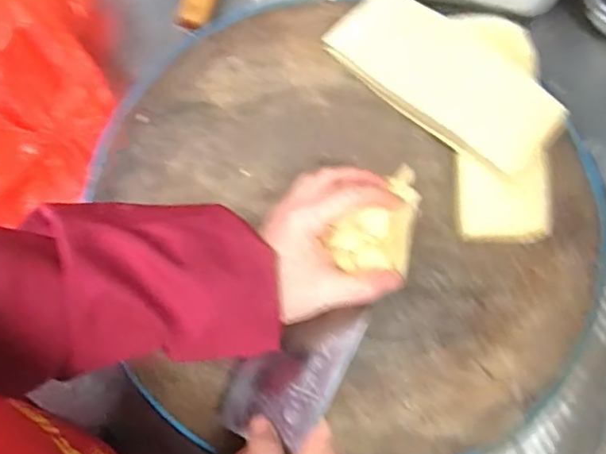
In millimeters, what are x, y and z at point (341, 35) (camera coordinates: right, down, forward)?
(33, -163, 517)

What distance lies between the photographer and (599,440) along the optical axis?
49.5 cm

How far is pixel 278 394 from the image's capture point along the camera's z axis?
0.41 m

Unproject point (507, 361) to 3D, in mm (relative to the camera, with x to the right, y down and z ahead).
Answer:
(153, 101, 457)

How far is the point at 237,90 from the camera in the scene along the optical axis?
51.7cm

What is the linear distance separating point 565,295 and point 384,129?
7.58 inches

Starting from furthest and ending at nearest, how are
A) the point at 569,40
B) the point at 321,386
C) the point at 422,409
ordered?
the point at 569,40 → the point at 422,409 → the point at 321,386

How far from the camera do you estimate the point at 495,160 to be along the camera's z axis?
0.47 meters

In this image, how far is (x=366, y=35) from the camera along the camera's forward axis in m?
0.51

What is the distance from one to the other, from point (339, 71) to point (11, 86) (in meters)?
0.27

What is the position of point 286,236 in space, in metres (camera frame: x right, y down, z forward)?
(-0.011, 0.007, 0.411)

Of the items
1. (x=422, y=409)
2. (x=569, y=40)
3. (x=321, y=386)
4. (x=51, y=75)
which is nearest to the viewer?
(x=321, y=386)

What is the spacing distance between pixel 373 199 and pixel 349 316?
0.08 meters

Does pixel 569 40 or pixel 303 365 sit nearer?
pixel 303 365

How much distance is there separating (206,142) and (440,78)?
0.20 metres

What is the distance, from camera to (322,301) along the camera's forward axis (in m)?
0.40

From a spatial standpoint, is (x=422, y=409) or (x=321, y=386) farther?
(x=422, y=409)

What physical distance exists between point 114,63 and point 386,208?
1.129 ft

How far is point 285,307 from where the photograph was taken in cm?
40.4

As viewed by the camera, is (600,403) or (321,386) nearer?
(321,386)

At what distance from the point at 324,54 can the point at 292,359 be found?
263 millimetres

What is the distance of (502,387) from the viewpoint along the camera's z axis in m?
0.45

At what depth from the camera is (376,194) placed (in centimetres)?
42.2
